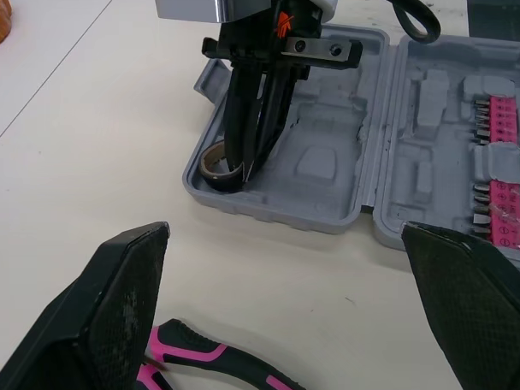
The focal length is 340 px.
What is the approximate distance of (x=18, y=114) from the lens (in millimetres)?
316

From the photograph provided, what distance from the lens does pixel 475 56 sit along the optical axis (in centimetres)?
27.4

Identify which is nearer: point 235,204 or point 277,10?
point 277,10

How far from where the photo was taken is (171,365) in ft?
0.618

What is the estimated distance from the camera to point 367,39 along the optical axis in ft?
0.949

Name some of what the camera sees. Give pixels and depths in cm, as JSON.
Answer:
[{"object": "open case", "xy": [324, 169], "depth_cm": 24.0}]

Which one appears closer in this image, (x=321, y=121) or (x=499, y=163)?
(x=499, y=163)

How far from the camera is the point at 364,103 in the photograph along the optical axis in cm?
26.5

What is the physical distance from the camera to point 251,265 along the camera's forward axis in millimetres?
215

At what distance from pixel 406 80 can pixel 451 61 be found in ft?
0.161

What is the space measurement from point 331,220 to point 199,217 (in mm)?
90

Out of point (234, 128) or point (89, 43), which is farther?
point (89, 43)

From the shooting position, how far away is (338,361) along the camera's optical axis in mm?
184

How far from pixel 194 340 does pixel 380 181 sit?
149 millimetres

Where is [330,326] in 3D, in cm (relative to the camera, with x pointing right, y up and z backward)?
(4.0, -7.6, -19.4)

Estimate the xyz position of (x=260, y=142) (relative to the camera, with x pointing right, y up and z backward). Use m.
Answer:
(0.001, 0.032, -0.206)

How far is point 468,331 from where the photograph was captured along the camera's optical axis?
0.235 feet

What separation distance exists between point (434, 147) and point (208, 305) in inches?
7.39
